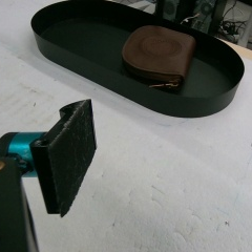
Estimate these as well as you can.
[request] Guess how far the pouch at (160, 55) is from the lens. Report lengths in m. A rough figure will do.
[reply] ~0.27 m
[request] What's the distance from my viewpoint to the spot at pixel (131, 57) (m)? A rough figure will do.
[reply] ~0.27 m
[request] Checking: how far is the spot at pixel (235, 186) from my camera right now (m)? A rough figure will do.
[reply] ~0.18 m
